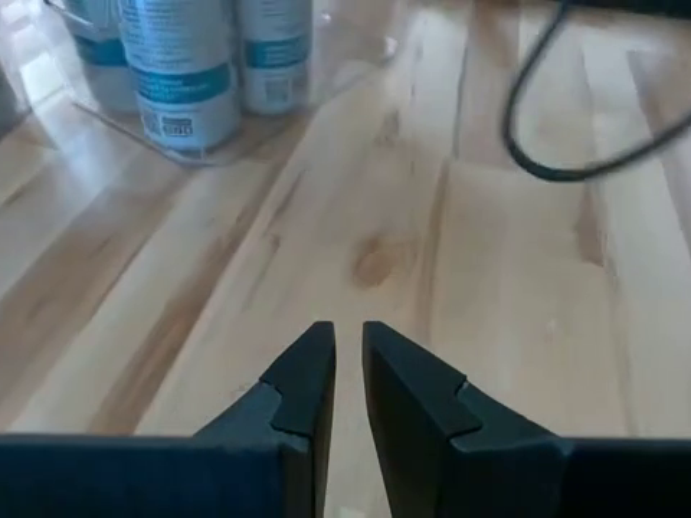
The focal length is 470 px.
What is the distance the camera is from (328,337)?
95 mm

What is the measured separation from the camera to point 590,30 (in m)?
0.43

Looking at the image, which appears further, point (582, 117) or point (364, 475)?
point (582, 117)

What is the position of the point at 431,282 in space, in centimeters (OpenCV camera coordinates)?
(4.0, 1.1, 22.2)

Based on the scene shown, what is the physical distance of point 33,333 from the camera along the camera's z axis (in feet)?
0.60

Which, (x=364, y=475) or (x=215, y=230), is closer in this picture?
(x=364, y=475)

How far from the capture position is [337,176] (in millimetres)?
269

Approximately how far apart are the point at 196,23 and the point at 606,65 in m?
0.33

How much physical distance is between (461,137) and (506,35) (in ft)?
0.57

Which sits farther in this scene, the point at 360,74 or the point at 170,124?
the point at 360,74

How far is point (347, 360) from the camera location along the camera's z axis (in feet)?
0.63

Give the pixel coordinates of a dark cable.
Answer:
(559, 174)

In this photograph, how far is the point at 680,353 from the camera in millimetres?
209

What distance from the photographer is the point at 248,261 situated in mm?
220

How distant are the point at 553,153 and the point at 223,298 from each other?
225mm

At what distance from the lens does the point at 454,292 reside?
220 millimetres

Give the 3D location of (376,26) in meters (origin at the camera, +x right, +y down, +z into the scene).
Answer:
(0.026, -0.202, 0.408)

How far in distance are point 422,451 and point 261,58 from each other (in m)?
0.25
